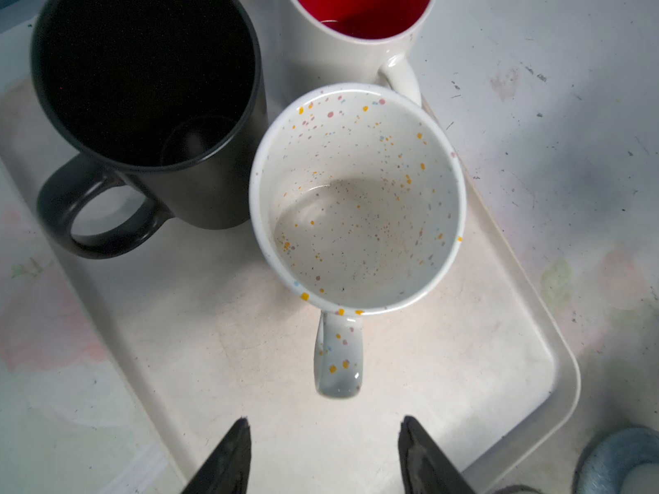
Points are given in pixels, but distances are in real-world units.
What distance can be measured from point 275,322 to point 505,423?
0.620 feet

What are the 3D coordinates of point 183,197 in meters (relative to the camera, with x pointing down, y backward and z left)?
(-0.020, -0.127, 0.067)

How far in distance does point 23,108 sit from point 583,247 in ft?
1.415

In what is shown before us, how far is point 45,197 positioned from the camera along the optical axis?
112 mm

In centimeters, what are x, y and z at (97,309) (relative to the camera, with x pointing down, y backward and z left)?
(3.9, -17.8, 15.4)

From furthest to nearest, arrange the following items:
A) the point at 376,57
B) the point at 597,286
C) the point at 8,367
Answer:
the point at 597,286 > the point at 8,367 > the point at 376,57

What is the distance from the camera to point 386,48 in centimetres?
14.3

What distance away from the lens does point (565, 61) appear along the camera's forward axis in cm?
26.1

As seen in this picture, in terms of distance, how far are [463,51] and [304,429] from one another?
1.006ft

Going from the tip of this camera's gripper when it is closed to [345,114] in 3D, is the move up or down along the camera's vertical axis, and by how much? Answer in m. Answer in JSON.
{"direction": "up", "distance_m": 0.114}

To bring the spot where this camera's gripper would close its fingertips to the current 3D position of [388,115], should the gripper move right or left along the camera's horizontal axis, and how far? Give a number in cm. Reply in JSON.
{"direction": "right", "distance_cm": 2.9}

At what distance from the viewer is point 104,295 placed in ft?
0.589

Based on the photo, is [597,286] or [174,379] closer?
[174,379]

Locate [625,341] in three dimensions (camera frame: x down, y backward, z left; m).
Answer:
(0.074, -0.231, -0.246)

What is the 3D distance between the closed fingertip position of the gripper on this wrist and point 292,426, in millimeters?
112

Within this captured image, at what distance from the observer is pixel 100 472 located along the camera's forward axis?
0.543ft

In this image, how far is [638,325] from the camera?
9.24 inches

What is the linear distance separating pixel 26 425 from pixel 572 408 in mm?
379

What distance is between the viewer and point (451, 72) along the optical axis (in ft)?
0.799

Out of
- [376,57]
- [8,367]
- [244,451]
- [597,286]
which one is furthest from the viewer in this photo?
[597,286]

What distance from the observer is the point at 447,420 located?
0.199m

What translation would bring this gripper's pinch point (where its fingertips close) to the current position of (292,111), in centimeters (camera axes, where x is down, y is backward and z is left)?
(-10.8, -2.6, 1.2)

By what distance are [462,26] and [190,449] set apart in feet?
1.213

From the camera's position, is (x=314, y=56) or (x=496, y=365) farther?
(x=496, y=365)

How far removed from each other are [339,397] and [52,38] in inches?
6.77

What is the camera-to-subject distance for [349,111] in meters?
0.130
